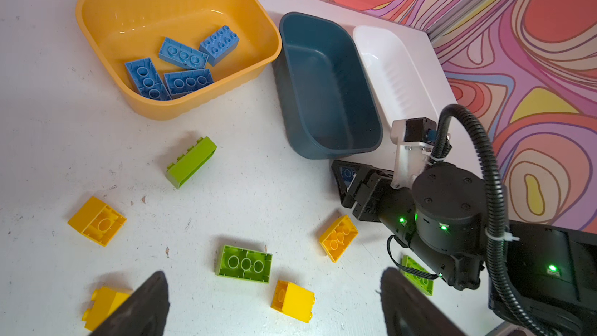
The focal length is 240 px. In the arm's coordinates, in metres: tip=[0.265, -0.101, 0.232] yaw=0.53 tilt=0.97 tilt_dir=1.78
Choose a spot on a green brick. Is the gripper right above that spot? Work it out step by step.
Green brick: pixel (180, 171)
Going straight down, the gripper lands at: (190, 275)
Offset right in the image ~ -0.029 m
Offset up in the image ~ 0.104 m
Image right, in the arm's axes = (cos(yaw), sin(yaw)) = (cos(0.53), sin(0.53)) = (0.863, 0.506)
Image up, in the arm's axes = (-sin(yaw), cos(yaw)) = (-0.506, 0.863)
Move = offset right * image right + offset up * image up = -0.029 * (0.863, 0.506) + 0.104 * (-0.506, 0.863) = (-0.078, 0.075) m
Goal = tip + move = (0.265, -0.101) + (-0.078, 0.075) = (0.187, -0.026) m
Distance to move = sqrt((-0.078)**2 + 0.075**2) = 0.108 m
Lined up (within 0.02 m)? 0.108 >= 0.02, so no
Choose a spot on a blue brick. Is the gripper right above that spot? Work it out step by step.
Blue brick: pixel (220, 43)
Going straight down, the gripper lands at: (190, 275)
Offset right in the image ~ 0.003 m
Offset up in the image ~ 0.309 m
Image right, in the arm's axes = (cos(yaw), sin(yaw)) = (cos(0.53), sin(0.53)) = (0.863, 0.506)
Image up, in the arm's axes = (-sin(yaw), cos(yaw)) = (-0.506, 0.863)
Move = offset right * image right + offset up * image up = 0.003 * (0.863, 0.506) + 0.309 * (-0.506, 0.863) = (-0.154, 0.268) m
Goal = tip + move = (0.265, -0.101) + (-0.154, 0.268) = (0.111, 0.167) m
Distance to move = sqrt((-0.154)**2 + 0.268**2) = 0.309 m
Lined up (within 0.02 m)? 0.309 >= 0.02, so no
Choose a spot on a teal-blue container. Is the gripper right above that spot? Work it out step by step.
Teal-blue container: pixel (332, 123)
Going straight down, the gripper lands at: (190, 275)
Offset right in the image ~ 0.226 m
Offset up in the image ~ 0.234 m
Image right, in the arm's axes = (cos(yaw), sin(yaw)) = (cos(0.53), sin(0.53)) = (0.863, 0.506)
Image up, in the arm's axes = (-sin(yaw), cos(yaw)) = (-0.506, 0.863)
Move = offset right * image right + offset up * image up = 0.226 * (0.863, 0.506) + 0.234 * (-0.506, 0.863) = (0.077, 0.316) m
Goal = tip + move = (0.265, -0.101) + (0.077, 0.316) = (0.342, 0.215) m
Distance to move = sqrt(0.077**2 + 0.316**2) = 0.325 m
Lined up (within 0.02 m)? 0.325 >= 0.02, so no
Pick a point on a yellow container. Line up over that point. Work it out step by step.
Yellow container: pixel (180, 6)
Going straight down, the gripper lands at: (190, 275)
Offset right in the image ~ -0.063 m
Offset up in the image ~ 0.355 m
Image right, in the arm's axes = (cos(yaw), sin(yaw)) = (cos(0.53), sin(0.53)) = (0.863, 0.506)
Image up, in the arm's axes = (-sin(yaw), cos(yaw)) = (-0.506, 0.863)
Move = offset right * image right + offset up * image up = -0.063 * (0.863, 0.506) + 0.355 * (-0.506, 0.863) = (-0.234, 0.274) m
Goal = tip + move = (0.265, -0.101) + (-0.234, 0.274) = (0.031, 0.173) m
Distance to move = sqrt((-0.234)**2 + 0.274**2) = 0.360 m
Lined up before moving (within 0.02 m)? 0.360 >= 0.02, so no
